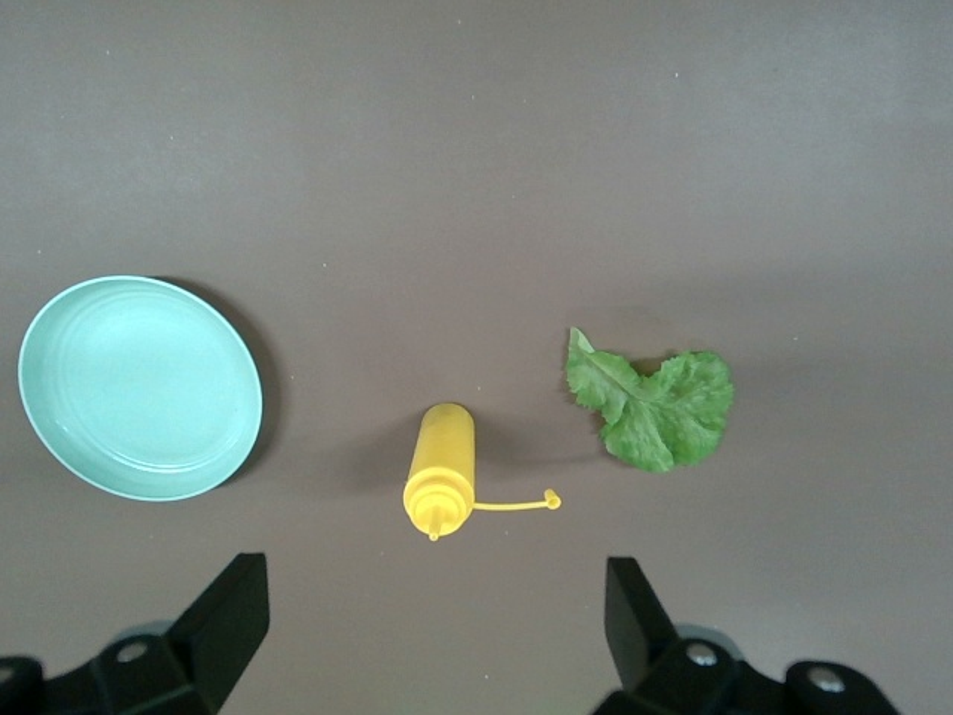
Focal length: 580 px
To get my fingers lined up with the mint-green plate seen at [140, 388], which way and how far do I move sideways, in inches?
left 11.0 in
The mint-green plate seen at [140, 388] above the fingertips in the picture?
yes
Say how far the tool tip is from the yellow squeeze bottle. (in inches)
about 8.4 in
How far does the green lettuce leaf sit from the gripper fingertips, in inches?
about 15.2 in
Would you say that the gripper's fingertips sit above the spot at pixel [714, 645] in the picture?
yes
